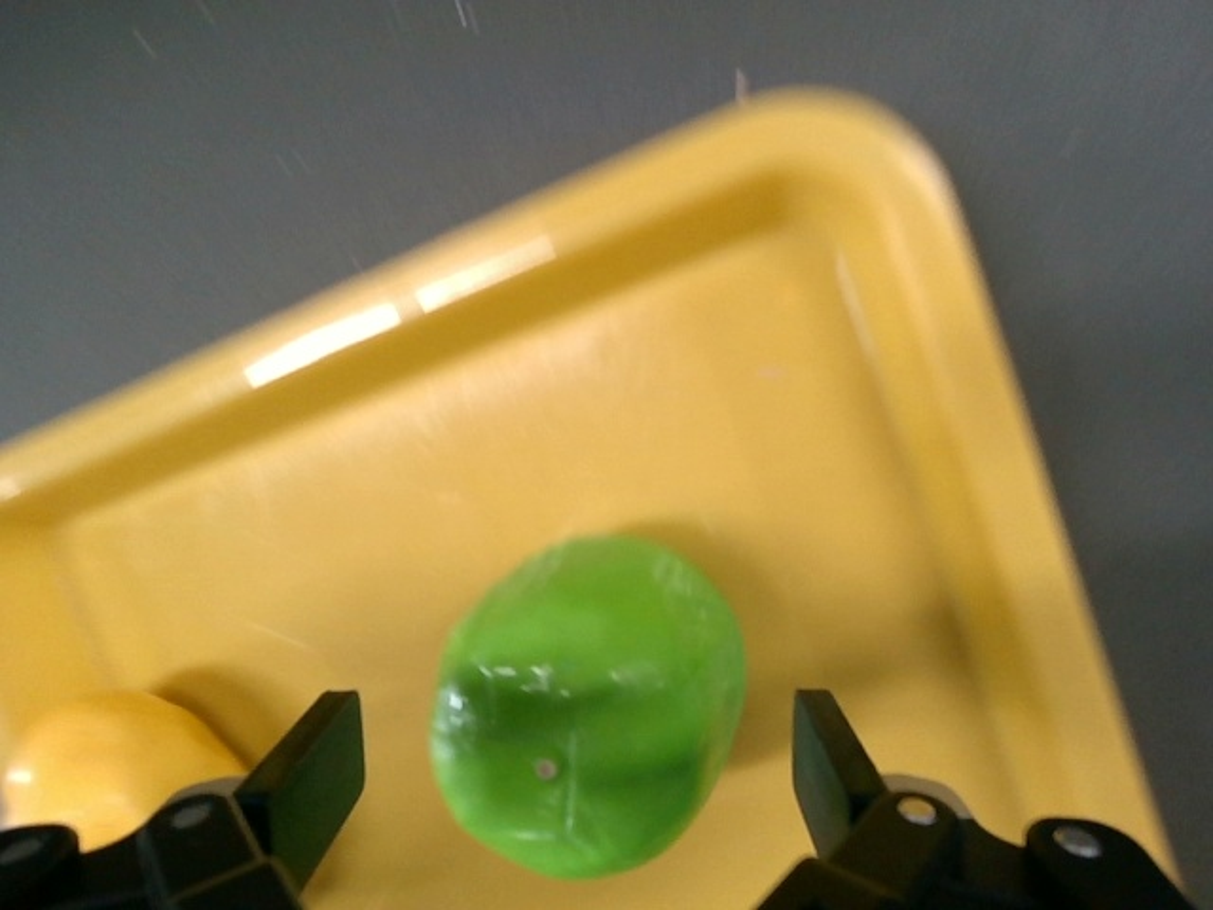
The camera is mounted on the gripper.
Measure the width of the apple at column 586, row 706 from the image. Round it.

7 centimetres

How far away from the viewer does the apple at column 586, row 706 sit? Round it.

14 centimetres

